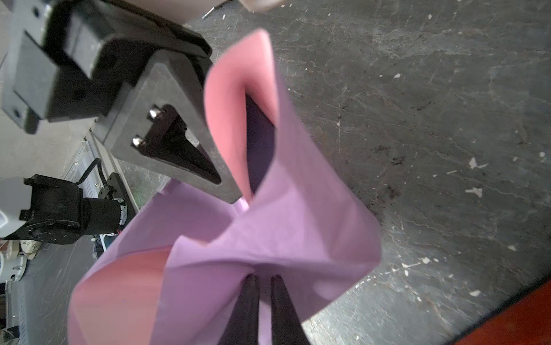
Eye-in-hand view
**What's the depth to pixel (422, 306)?
[1] 19cm [2] 31cm**
[1]

**What's the depth to pixel (81, 202)?
[1] 48cm [2] 31cm**
[2]

**What's the depth to pixel (402, 328)?
[1] 5cm [2] 10cm [3] 35cm [4] 19cm**
[4]

**What's the depth to pixel (189, 181)?
[1] 8cm [2] 12cm [3] 6cm**
[2]

**What's the depth to pixel (377, 57)?
[1] 52cm [2] 24cm**
[2]

**What's the depth to pixel (292, 64)?
[1] 29cm [2] 5cm [3] 16cm [4] 9cm**
[1]

**please estimate depth for pixel (463, 106)
[1] 14cm [2] 20cm**
[2]

**Pixel (463, 106) to pixel (189, 181), how far?
[1] 12cm [2] 6cm [3] 3cm [4] 26cm**
[4]

